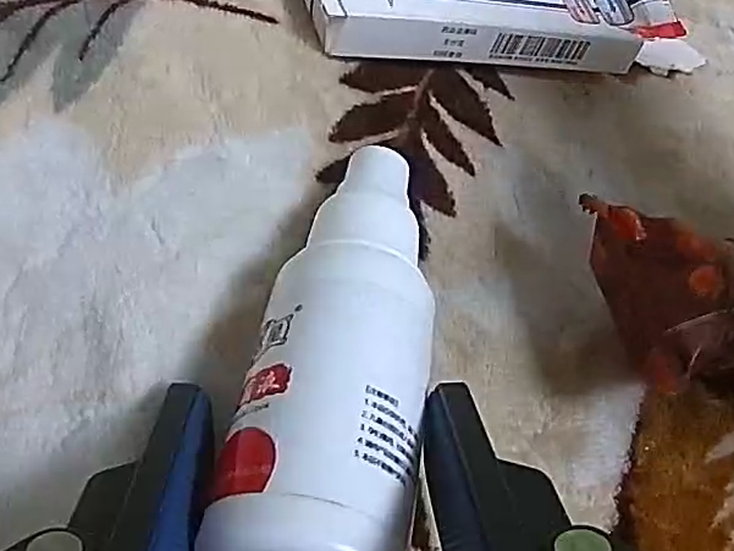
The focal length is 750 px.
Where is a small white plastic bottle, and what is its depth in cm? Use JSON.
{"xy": [313, 492], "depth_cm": 9.2}
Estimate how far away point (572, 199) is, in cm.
19.8
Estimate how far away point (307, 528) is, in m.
0.089
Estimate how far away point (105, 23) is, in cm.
16.6
